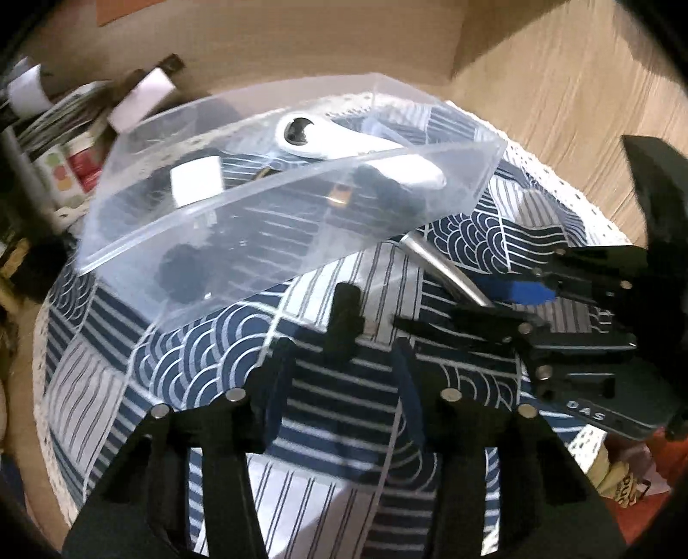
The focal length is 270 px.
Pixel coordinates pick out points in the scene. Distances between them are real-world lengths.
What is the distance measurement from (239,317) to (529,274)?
0.170m

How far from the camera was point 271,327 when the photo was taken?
0.135 m

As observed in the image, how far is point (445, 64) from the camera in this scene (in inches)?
12.64

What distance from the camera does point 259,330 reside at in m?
0.133

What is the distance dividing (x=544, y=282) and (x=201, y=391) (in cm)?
19.7

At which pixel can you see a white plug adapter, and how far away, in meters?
(196,183), 0.144 meters

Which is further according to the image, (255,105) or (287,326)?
(255,105)

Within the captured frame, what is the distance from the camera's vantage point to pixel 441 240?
0.185 metres

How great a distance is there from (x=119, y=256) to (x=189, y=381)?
7.5 centimetres

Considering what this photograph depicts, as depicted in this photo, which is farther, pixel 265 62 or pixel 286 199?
pixel 265 62

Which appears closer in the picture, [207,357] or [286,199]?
[286,199]

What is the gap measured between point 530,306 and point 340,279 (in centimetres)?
13.8

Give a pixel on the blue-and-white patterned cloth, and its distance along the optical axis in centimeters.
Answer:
[194,370], 11.7 centimeters

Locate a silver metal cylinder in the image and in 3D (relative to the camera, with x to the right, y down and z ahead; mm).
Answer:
[447,269], at (65, -6, 157)

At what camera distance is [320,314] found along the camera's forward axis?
0.143 metres

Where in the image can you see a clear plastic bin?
(267, 241)

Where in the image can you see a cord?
(344, 320)

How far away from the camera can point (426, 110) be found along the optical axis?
0.195 m

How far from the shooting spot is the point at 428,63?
1.026ft

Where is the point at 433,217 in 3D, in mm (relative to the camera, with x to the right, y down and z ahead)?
(67, -46, 189)

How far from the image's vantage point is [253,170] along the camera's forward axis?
21.4 centimetres

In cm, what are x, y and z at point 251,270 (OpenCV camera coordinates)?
(-4.6, -0.4, 12.7)
